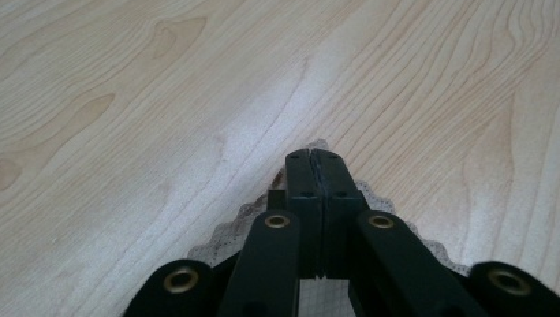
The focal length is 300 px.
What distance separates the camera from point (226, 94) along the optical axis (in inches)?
6.04

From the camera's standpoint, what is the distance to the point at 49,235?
127mm

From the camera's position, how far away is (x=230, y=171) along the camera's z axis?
0.456 feet

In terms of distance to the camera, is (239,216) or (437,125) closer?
(239,216)

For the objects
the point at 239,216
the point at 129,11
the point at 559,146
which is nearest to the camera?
the point at 239,216

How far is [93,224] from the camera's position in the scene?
0.423 ft

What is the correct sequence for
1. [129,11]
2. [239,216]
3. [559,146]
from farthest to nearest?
[129,11], [559,146], [239,216]

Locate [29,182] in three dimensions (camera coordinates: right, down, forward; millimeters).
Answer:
(-114, 11, 134)

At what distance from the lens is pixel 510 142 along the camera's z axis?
14.9cm

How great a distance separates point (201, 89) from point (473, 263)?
0.152 metres

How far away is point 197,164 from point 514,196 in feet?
0.494

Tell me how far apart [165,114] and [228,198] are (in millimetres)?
55

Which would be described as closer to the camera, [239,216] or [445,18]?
[239,216]

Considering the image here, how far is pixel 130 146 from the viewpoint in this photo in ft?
0.466

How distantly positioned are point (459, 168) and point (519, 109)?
52 millimetres

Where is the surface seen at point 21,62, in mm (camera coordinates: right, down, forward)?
(-137, -51, 157)

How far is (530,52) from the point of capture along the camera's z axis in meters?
0.169

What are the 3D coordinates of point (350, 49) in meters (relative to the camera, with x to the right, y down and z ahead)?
(0.040, -0.061, 0.166)

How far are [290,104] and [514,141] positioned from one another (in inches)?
4.55

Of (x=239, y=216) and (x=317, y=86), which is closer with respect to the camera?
(x=239, y=216)

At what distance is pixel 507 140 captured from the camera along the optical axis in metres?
0.149

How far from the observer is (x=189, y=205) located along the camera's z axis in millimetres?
133

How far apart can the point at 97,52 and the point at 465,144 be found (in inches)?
7.84
